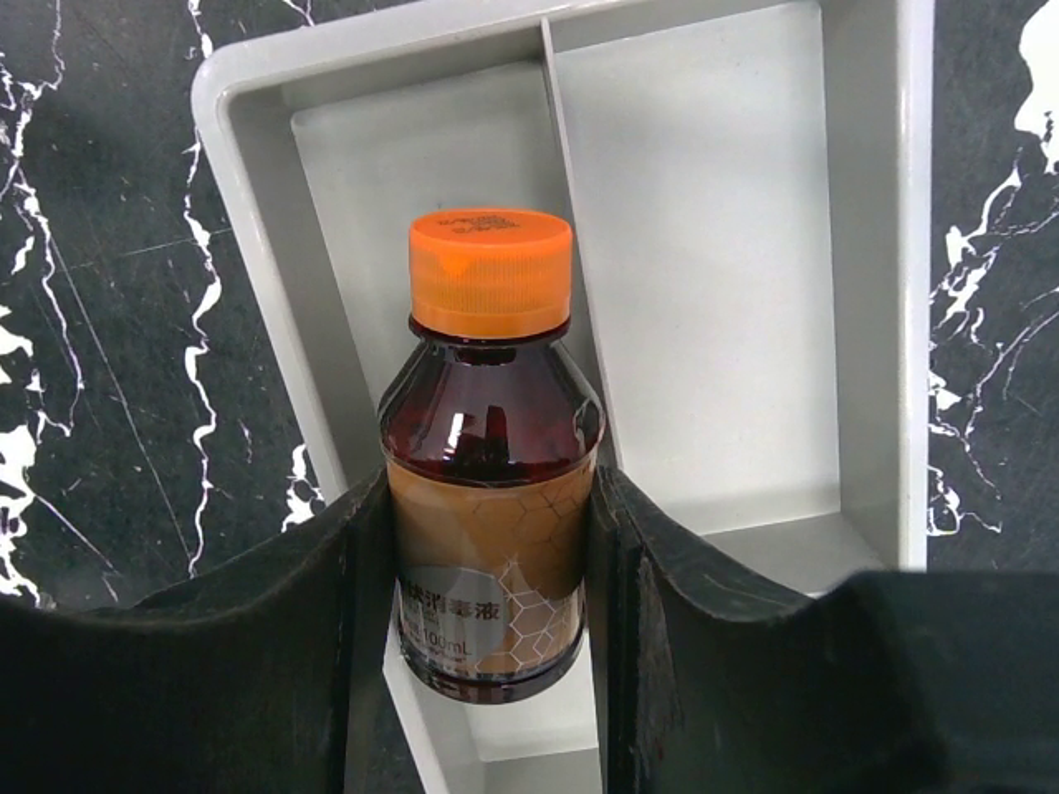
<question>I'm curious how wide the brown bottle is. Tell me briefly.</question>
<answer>About 1.5 in.</answer>
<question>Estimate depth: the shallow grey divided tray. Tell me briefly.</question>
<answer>Somewhere near 6.3 in.</answer>
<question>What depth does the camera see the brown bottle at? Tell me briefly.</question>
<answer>4.4 in or so.</answer>
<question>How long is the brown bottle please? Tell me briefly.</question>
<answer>Looks like 3.8 in.</answer>
